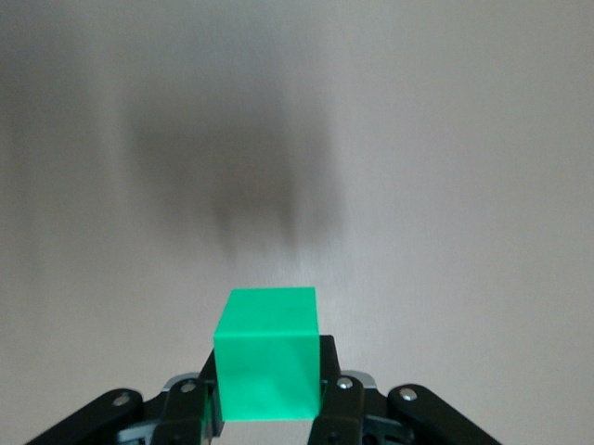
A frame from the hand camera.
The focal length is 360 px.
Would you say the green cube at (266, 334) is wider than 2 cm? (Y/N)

Y

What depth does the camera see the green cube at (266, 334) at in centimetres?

12.0

